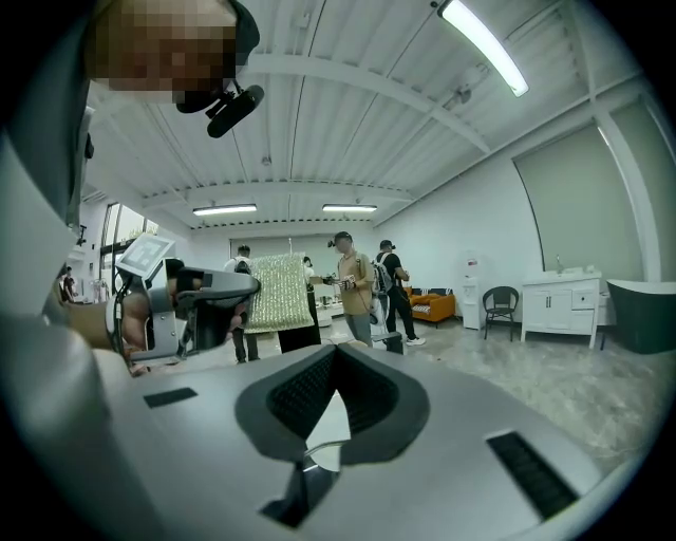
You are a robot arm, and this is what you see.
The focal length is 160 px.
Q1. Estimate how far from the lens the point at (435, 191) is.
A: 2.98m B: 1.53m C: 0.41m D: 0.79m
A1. A

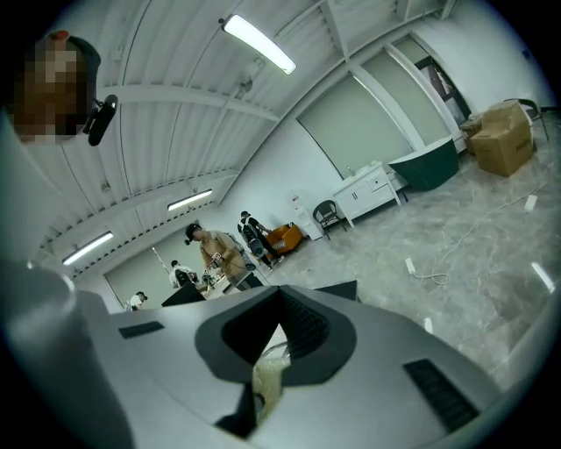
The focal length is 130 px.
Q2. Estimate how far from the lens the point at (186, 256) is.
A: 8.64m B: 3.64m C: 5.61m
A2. B

